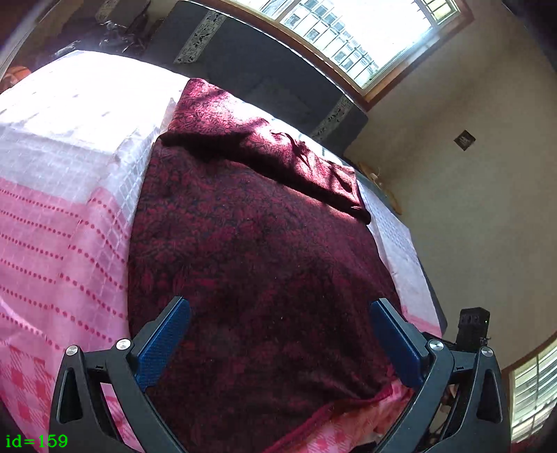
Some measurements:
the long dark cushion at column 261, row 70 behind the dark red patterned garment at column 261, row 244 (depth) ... 73.9 cm.
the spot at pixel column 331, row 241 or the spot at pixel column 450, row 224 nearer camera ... The spot at pixel column 331, row 241.
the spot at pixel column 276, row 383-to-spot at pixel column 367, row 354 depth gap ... 6.6 cm.
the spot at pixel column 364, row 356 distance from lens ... 22.4 cm.
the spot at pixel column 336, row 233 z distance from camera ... 35.0 cm.
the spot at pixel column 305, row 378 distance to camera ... 17.8 cm.
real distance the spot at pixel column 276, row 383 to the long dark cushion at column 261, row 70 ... 135.2 cm.
